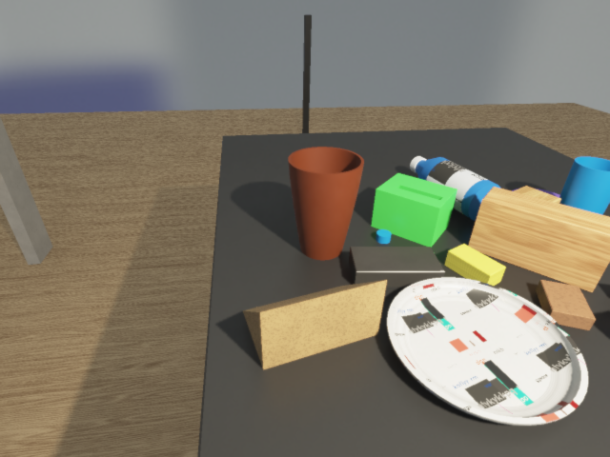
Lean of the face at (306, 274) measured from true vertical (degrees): 90
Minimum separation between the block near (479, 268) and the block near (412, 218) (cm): 3.6
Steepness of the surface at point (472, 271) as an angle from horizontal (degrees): 89
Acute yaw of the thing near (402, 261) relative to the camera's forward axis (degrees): 87
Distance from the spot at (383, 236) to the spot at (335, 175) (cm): 14.5
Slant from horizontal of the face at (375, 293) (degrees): 90
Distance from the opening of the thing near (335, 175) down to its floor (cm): 11.8
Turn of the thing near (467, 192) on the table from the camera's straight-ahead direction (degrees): 23
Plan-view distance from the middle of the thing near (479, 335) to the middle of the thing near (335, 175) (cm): 21.7
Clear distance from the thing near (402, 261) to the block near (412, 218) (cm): 3.4
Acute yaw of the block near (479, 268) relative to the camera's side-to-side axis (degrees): 57
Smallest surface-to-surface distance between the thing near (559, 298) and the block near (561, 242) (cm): 2.2
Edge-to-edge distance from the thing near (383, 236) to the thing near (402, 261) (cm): 3.9
